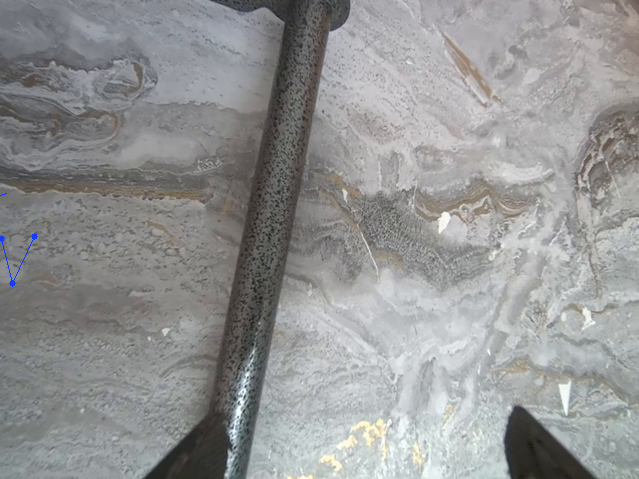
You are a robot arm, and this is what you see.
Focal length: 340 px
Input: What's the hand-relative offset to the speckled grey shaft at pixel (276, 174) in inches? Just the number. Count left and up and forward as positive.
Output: (1.6, 1.6, 3.3)
